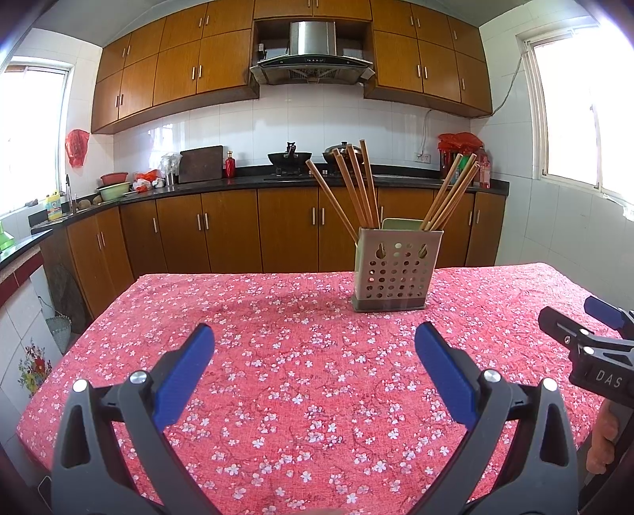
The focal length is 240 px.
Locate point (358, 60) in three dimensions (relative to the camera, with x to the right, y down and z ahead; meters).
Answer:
(0.296, -1.371, 1.253)

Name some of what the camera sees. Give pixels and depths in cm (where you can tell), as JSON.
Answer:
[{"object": "perforated grey utensil holder", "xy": [398, 270], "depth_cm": 36.9}, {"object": "dark kitchen counter", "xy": [237, 180]}, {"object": "table", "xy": [277, 380], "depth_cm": 26.0}]

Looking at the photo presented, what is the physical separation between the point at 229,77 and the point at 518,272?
78.05 inches

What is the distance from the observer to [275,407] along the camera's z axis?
222 mm

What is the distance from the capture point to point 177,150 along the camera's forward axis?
6.013ft

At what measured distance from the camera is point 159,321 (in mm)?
341

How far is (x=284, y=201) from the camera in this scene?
4.916ft

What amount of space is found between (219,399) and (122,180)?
2430mm

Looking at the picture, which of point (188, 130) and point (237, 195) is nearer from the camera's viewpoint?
point (237, 195)

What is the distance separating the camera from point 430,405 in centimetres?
21.3

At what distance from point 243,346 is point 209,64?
1.963 m

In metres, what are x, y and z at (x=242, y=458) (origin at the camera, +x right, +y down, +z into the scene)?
(-0.067, 0.183, 0.159)

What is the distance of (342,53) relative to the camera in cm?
158.5

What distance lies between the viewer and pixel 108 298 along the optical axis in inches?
50.75

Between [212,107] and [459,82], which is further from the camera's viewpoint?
[212,107]

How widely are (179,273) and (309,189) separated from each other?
44.82 inches

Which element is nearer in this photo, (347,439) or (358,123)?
(347,439)

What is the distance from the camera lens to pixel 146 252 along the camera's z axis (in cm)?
156.8
